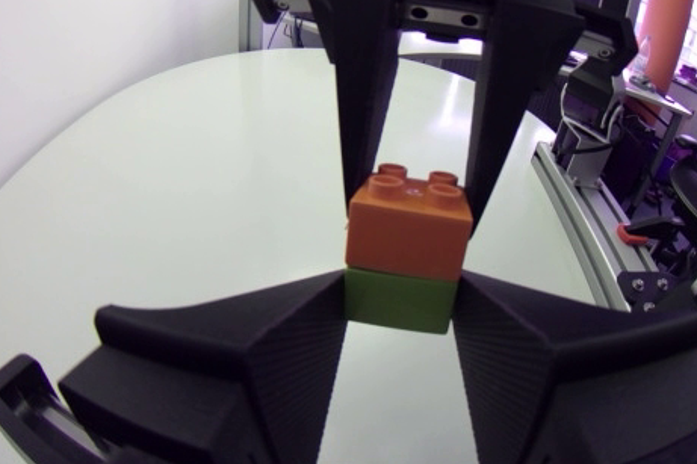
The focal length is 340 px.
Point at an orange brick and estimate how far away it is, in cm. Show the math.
Position in the image: (410, 218)
Opposite edges: (350, 212), (471, 231)
Size in the image = sqrt((471 - 350)^2 + (231 - 212)^2) = 122 px
Real size ≈ 3.1 cm
Depth = focal length * real size / size in the image = 340 * 3.1 / 122 = 8.6 cm
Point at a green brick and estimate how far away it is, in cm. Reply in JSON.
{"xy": [398, 301], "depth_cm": 9.4}
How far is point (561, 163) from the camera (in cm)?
44.1
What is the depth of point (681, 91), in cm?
199.2
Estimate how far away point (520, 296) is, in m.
0.066
